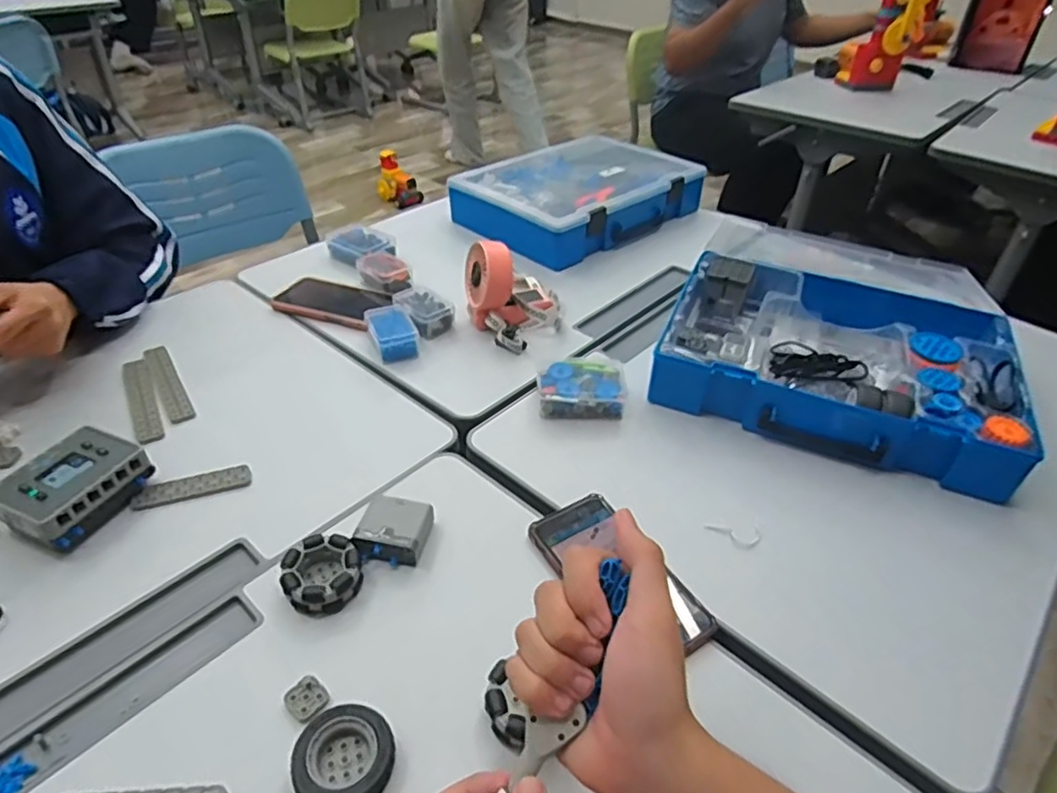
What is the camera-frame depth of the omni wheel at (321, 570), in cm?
52.1
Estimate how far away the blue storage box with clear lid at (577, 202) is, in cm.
107.9
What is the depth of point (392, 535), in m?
0.542
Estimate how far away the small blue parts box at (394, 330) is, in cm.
78.4
